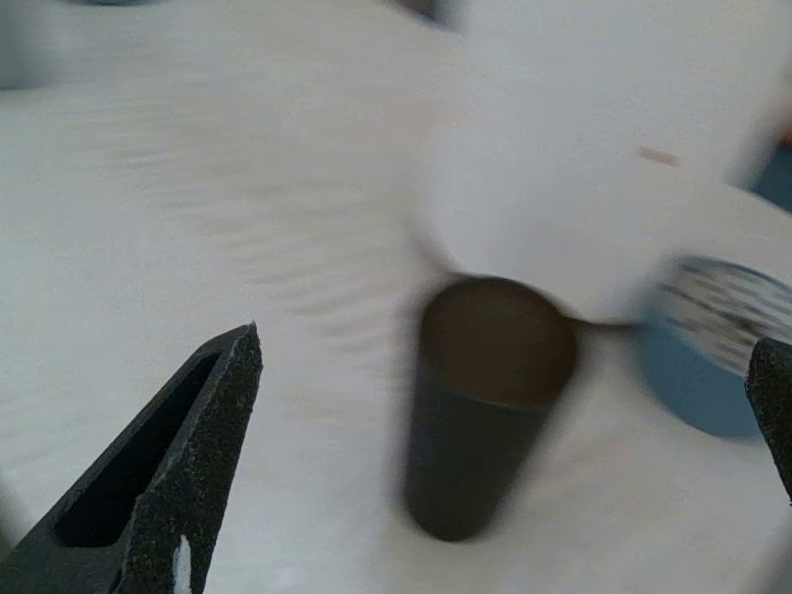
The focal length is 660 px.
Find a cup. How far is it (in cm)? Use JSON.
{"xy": [476, 409], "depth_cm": 25.6}
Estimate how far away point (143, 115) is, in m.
0.634
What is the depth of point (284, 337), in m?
0.435
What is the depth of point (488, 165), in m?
0.412
